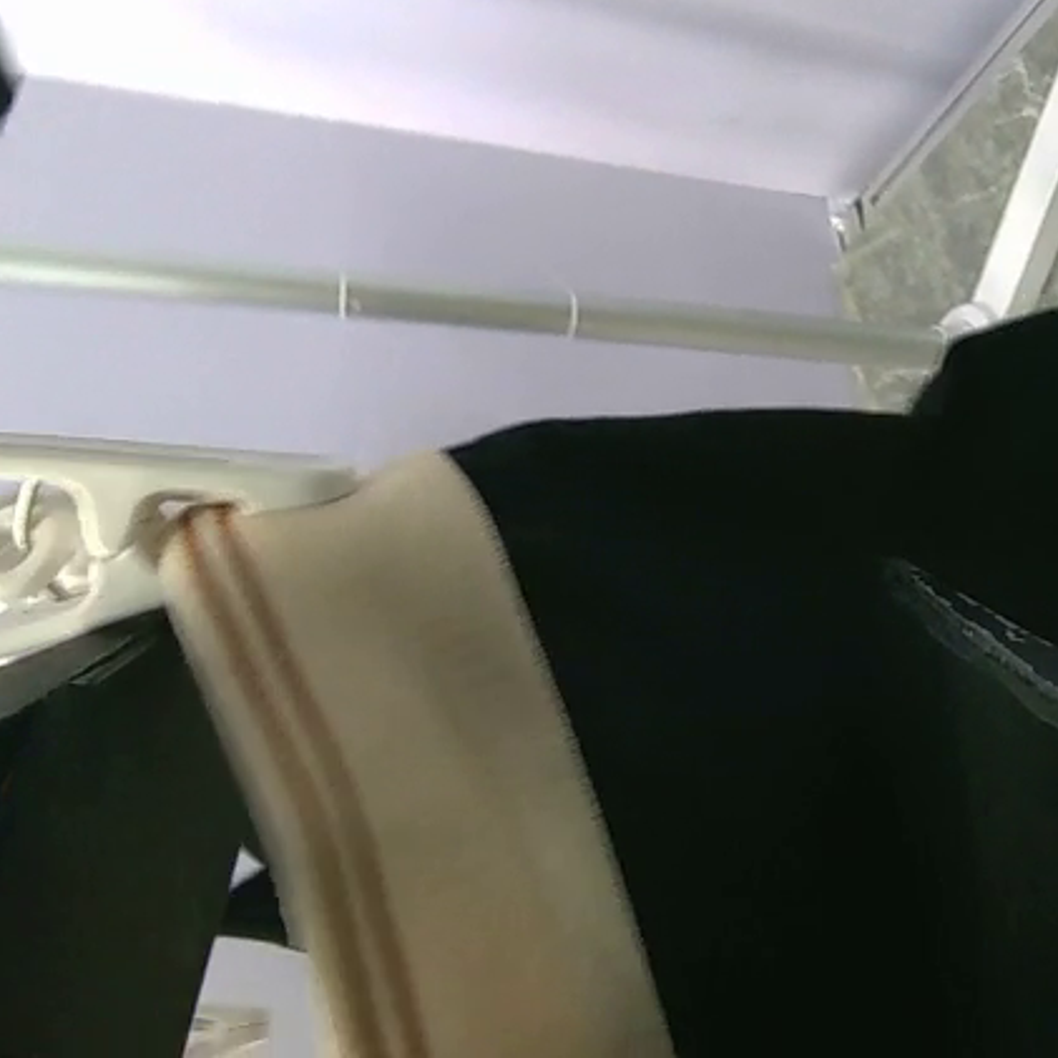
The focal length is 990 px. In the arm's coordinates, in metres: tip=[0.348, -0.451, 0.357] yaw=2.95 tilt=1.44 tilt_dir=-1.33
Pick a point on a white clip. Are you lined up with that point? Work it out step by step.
White clip: pixel (64, 561)
Going straight down, the gripper lands: right of the picture
Error right in the picture ≈ 0.019 m (measured parallel to the ground, though from here the point appears left of the landing spot)
Error up in the picture ≈ -0.003 m
Picture right, in the arm's axes = (cos(yaw), sin(yaw)) = (cos(2.95), sin(2.95)) = (-0.982, 0.190)
Picture up, in the arm's axes = (-sin(yaw), cos(yaw)) = (-0.190, -0.982)
Move = error right × picture right + error up × picture up = 0.019 × (-0.982, 0.190) + (-0.003) × (-0.190, -0.982) = (-0.018, 0.007) m
Goal = tip + move = (0.348, -0.451) + (-0.018, 0.007) = (0.330, -0.444) m
Distance to move = √((-0.018)² + 0.007²) = 0.019 m
Lined up (within 0.02 m)? 0.019 < 0.02, so yes
